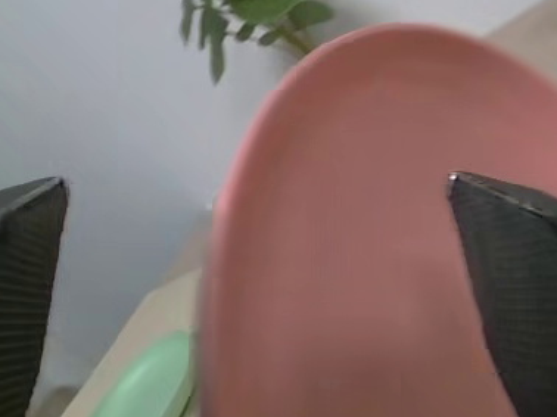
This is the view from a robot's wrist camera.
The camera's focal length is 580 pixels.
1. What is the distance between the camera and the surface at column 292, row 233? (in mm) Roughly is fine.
112
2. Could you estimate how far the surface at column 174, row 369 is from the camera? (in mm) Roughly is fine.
621
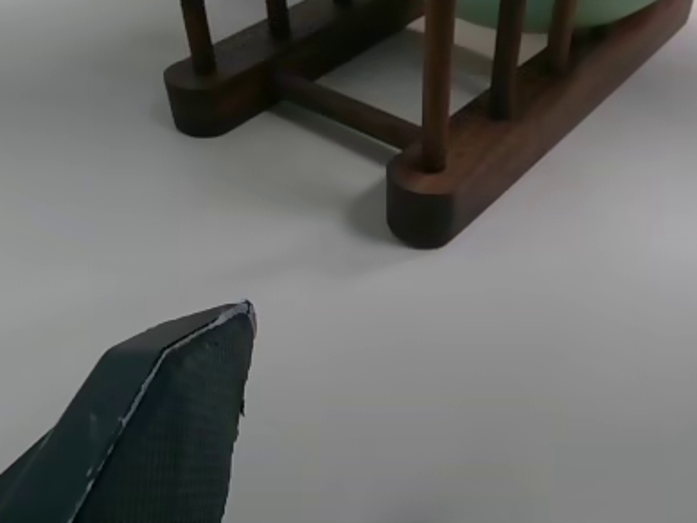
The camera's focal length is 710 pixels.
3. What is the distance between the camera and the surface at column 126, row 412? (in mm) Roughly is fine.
70
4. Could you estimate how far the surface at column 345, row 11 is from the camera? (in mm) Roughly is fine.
294
